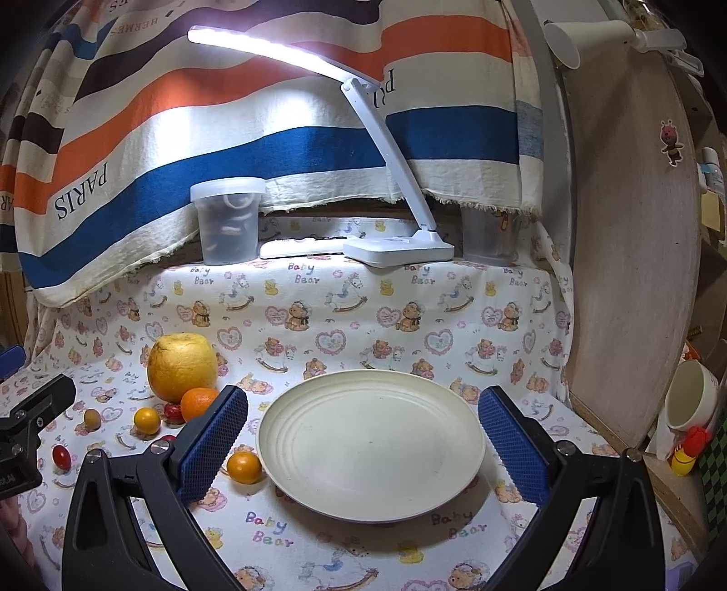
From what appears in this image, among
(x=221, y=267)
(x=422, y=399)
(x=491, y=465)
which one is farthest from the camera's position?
(x=221, y=267)

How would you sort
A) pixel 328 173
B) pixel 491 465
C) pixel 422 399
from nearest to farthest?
pixel 491 465, pixel 422 399, pixel 328 173

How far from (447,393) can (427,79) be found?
0.354 metres

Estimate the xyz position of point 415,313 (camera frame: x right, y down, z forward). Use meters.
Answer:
(0.062, 0.008, 0.326)

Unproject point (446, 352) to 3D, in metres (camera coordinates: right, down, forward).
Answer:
(0.104, 0.056, 0.334)

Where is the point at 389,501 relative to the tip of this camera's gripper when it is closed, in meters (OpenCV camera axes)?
(0.017, 0.105, 0.037)

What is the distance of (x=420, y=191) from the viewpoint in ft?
1.055

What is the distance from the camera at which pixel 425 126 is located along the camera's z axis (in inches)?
10.39

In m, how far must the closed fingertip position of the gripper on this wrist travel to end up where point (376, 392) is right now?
0.183

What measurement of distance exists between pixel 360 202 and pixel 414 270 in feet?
0.559

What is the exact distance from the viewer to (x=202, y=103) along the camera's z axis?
0.879ft

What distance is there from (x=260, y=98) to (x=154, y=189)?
189 millimetres

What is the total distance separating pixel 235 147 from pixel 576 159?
49.1 cm

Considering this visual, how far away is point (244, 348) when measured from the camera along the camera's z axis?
0.331 m

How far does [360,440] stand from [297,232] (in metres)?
0.312

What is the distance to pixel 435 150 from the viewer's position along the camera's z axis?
0.273m

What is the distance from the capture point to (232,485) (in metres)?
0.172

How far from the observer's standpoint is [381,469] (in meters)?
0.199

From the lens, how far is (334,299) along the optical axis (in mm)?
317

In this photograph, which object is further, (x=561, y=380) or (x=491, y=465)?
(x=561, y=380)

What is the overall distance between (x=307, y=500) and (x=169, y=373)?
188mm

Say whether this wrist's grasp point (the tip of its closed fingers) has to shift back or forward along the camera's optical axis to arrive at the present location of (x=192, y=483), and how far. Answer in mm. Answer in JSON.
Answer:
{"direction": "back", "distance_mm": 72}

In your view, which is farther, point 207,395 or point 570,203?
point 570,203

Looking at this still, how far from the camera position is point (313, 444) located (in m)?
0.225

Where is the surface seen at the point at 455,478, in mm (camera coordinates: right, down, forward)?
(69, 130, 173)

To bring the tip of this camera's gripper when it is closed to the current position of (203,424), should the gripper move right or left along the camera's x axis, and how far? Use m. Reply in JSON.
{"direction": "left", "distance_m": 0.053}
